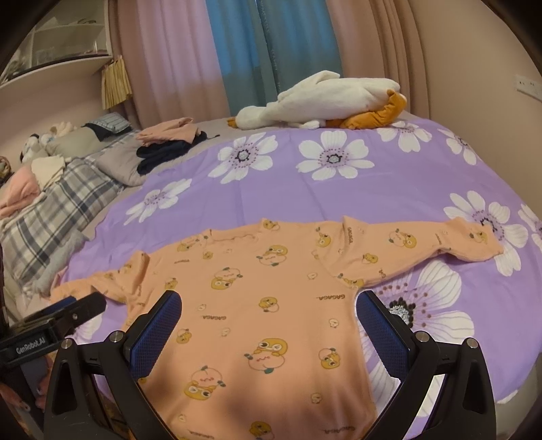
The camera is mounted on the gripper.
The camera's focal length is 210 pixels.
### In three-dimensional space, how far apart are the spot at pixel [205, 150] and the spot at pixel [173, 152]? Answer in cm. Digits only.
15.2

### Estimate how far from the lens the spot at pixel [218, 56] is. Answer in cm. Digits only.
103.1

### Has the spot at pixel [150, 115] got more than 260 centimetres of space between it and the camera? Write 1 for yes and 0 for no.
0

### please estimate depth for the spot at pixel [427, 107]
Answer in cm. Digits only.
100.7

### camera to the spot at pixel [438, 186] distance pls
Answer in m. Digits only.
0.383

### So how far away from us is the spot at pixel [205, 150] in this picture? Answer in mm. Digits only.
729

